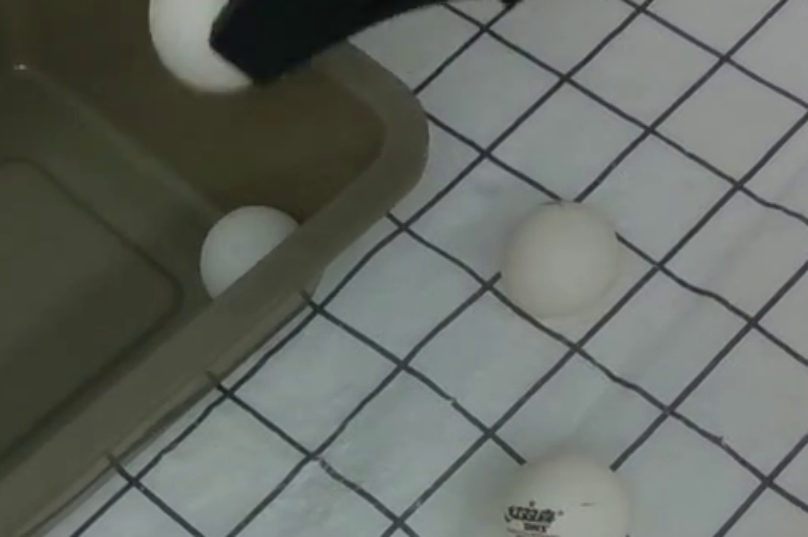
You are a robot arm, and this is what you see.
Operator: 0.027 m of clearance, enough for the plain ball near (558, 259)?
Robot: no
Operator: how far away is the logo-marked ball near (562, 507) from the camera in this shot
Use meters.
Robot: 0.474
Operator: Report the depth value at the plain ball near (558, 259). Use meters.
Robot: 0.543
